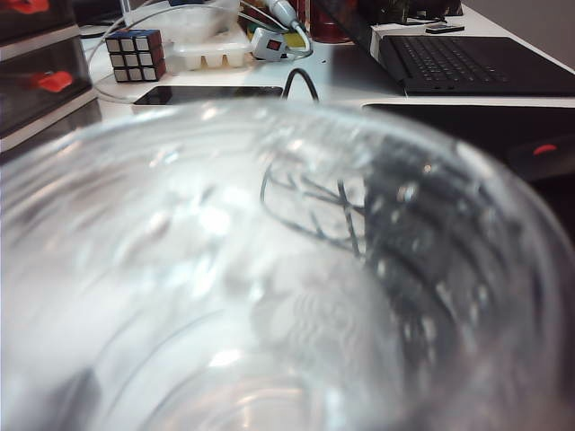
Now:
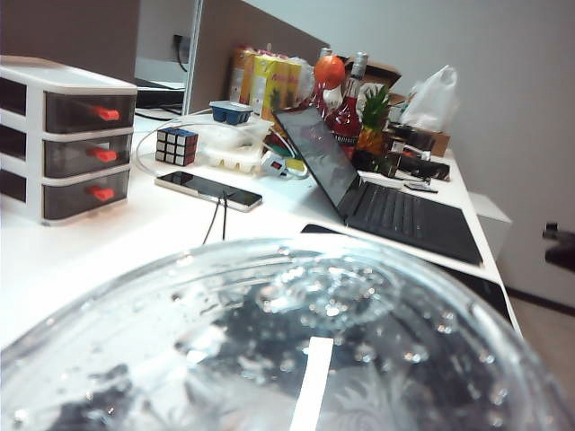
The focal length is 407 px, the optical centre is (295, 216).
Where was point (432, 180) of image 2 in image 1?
[446, 18]
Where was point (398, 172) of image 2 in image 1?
[407, 18]
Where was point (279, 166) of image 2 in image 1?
[278, 45]
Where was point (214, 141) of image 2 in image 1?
[183, 33]
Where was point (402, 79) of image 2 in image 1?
out of view
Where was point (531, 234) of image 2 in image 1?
hidden
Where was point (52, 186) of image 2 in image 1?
out of view
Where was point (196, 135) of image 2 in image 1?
[157, 31]
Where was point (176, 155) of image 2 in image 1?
[143, 68]
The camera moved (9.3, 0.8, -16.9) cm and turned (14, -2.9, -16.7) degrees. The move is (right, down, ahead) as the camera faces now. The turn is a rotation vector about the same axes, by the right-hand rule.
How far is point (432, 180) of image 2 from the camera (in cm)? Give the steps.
Match in image 1: (446, 18)
Lens distortion: small
Corrected for the turn = (446, 18) rotated by (-14, 2.9, 16.7) degrees = (493, 176)
Disparity in x = 493 - 432 = 61 px
Pixels from centre = 493 - 295 = 198 px
Depth = (focal length × move right - pixels from centre × move ahead) / disparity = (407 × 9.3 - 198 × (-16.9)) / 61 = (3785.1 - (-3346.2)) / 61 = 7131.3 / 61 = 116.9 cm
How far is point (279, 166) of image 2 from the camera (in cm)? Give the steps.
Match in image 1: (278, 45)
Lens distortion: small
Corrected for the turn = (278, 45) rotated by (-14, 2.9, 16.7) degrees = (332, 157)
Disparity in x = 332 - 279 = 53 px
Pixels from centre = 332 - 295 = 37 px
Depth = (focal length × move right - pixels from centre × move ahead) / disparity = (407 × 9.3 - 37 × (-16.9)) / 53 = (3785.1 - (-625.3)) / 53 = 4410.4 / 53 = 83.2 cm
